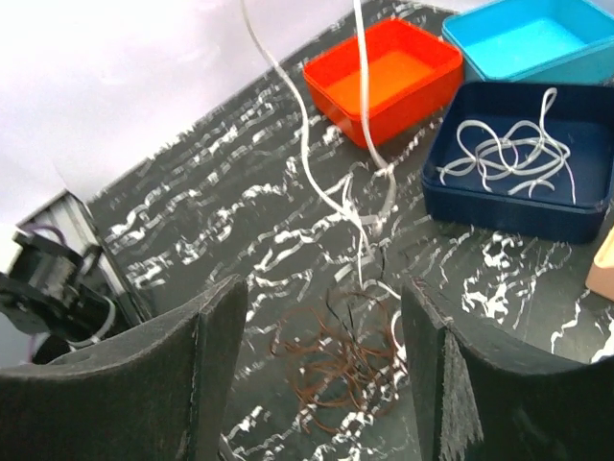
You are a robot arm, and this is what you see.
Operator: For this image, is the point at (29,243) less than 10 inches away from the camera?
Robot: no
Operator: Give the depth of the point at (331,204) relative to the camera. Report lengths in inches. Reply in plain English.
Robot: The point at (331,204) sits 21 inches from the camera.
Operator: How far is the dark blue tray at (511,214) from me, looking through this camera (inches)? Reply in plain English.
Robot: The distance between the lens and the dark blue tray at (511,214) is 16 inches.
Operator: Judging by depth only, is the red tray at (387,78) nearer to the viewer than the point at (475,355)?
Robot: no
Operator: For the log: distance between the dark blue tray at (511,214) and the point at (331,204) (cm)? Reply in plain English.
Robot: Between the dark blue tray at (511,214) and the point at (331,204), the distance is 22 centimetres.
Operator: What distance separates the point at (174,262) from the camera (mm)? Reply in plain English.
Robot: The camera sees the point at (174,262) at a depth of 575 millimetres.
